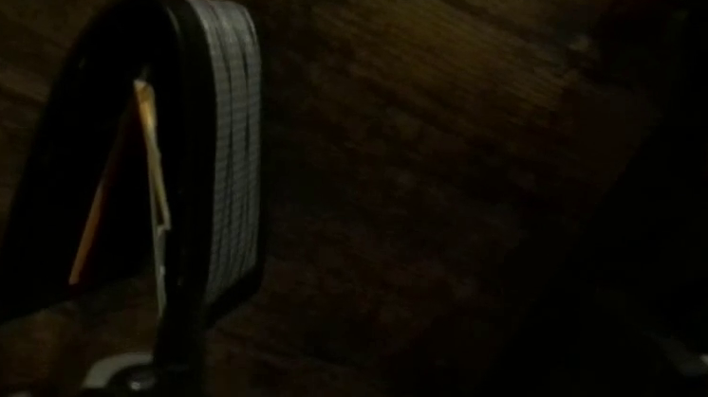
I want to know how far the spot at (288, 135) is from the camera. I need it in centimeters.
27.7 centimeters.
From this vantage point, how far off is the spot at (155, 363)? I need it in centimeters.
11.6 centimeters.
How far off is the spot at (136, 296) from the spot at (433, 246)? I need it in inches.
5.0 inches.
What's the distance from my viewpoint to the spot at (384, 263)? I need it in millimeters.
294 millimeters.
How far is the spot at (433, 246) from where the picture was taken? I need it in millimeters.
294 millimeters.
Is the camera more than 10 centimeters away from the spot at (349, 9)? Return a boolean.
True
